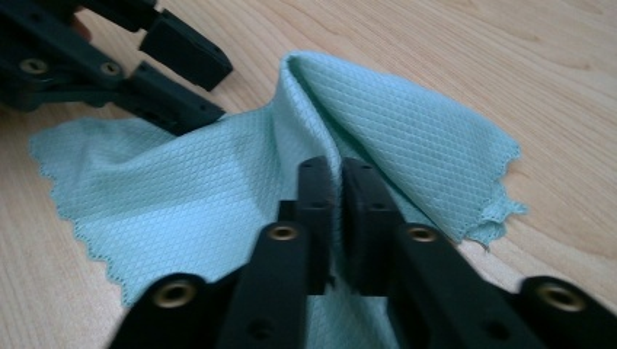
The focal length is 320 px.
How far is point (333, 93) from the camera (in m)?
0.121
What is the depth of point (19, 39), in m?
0.110
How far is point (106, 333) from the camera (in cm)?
12.0
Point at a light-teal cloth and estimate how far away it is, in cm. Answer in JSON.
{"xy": [168, 199], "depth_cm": 13.8}
